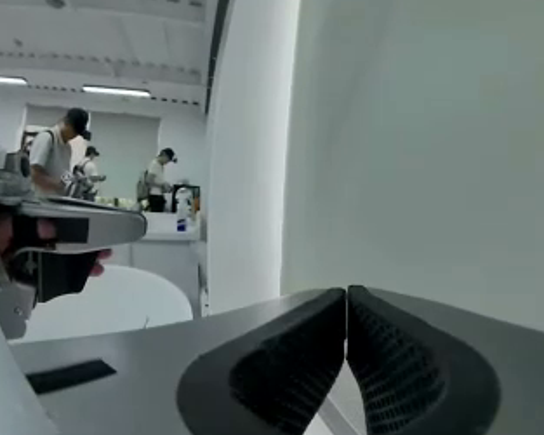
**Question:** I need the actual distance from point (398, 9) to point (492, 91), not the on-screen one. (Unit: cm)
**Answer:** 19 cm.

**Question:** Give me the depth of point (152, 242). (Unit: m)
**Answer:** 1.69 m.

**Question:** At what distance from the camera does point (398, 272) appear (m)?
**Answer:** 0.29 m.

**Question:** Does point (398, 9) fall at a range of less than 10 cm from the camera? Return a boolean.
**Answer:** False

